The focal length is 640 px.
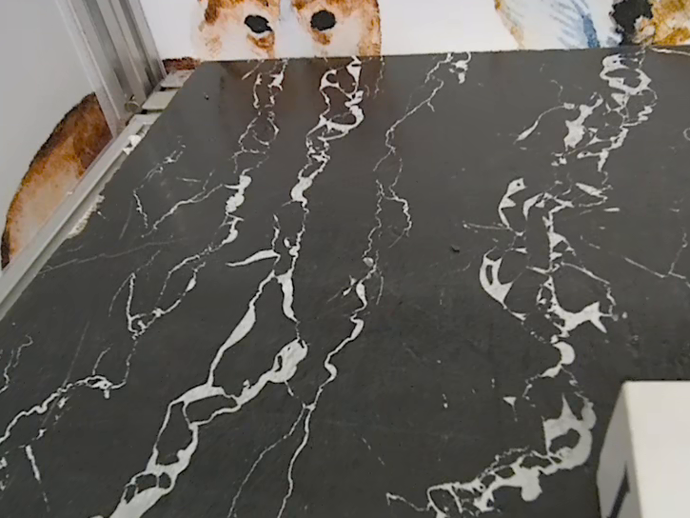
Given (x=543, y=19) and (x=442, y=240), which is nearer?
(x=442, y=240)

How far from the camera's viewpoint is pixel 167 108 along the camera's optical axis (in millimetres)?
417

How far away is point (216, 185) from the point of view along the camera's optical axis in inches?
13.53

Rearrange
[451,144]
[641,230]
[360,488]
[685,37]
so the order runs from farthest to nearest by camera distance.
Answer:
[685,37] > [451,144] > [641,230] > [360,488]

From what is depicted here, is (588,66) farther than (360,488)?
Yes

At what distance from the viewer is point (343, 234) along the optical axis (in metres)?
0.29

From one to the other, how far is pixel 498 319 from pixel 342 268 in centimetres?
7.2

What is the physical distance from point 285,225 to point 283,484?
0.433 feet

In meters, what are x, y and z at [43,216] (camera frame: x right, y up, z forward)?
(-0.178, 0.021, 0.400)

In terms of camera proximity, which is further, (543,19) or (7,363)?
(543,19)

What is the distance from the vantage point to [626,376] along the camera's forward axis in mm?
207

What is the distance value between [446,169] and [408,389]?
0.13 metres

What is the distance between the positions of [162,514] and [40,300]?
0.14 meters

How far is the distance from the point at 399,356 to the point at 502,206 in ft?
0.30

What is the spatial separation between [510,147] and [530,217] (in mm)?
56

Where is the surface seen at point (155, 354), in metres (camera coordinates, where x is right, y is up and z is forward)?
(-0.075, -0.037, 0.258)

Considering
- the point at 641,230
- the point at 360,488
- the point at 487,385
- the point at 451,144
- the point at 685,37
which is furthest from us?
the point at 685,37

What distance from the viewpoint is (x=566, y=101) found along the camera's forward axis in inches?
13.67

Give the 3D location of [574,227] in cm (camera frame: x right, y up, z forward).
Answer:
(9.8, 1.2, 26.9)

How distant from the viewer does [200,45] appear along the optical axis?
0.45m

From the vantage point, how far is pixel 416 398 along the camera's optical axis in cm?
21.8

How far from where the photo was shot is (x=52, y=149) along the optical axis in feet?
1.34

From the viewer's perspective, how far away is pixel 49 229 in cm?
34.2
